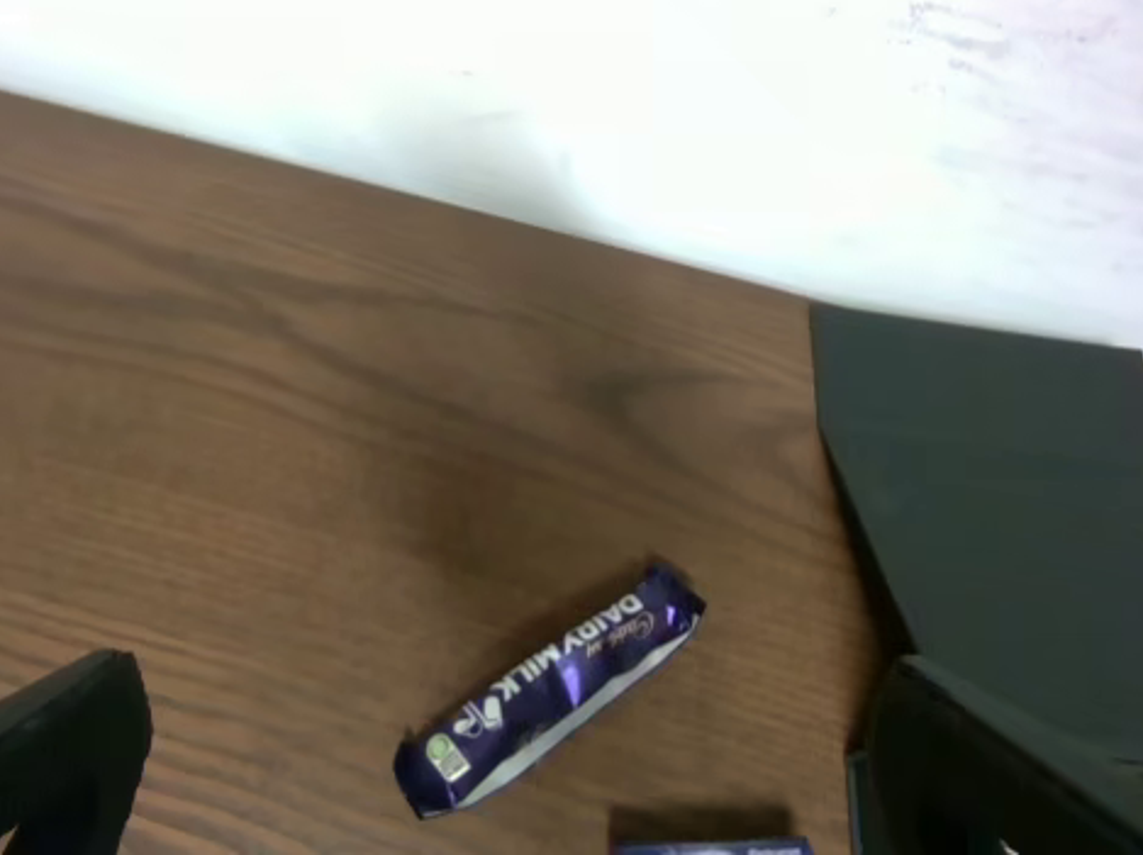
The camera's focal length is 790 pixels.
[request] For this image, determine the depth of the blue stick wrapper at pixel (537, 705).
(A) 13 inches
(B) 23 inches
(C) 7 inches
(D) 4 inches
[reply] A
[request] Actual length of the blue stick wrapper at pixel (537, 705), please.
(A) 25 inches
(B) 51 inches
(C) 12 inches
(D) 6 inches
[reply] D
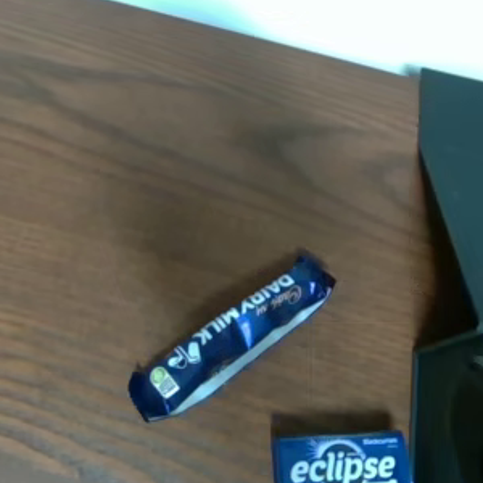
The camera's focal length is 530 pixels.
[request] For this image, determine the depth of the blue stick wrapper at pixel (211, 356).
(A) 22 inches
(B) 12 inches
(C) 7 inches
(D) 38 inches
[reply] B
